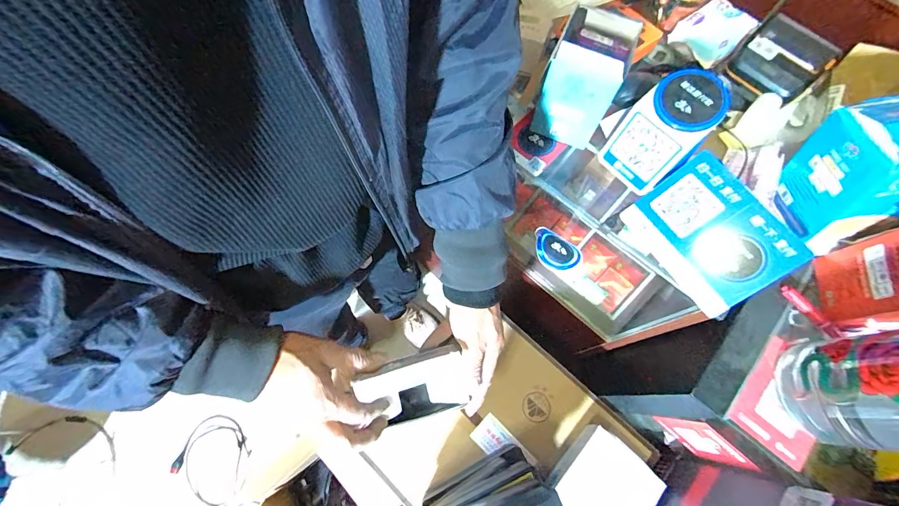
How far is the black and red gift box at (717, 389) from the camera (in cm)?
54.5
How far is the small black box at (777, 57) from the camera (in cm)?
56.3
